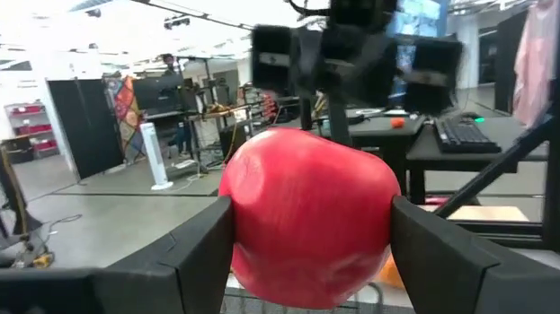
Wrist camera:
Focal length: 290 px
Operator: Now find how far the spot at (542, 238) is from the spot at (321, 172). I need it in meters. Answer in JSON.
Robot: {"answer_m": 0.616}
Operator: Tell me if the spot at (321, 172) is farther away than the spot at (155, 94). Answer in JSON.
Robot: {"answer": false}
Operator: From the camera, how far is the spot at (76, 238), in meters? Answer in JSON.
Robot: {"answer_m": 2.832}
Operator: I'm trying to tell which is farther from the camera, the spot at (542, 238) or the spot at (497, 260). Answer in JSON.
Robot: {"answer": "spot at (542, 238)"}
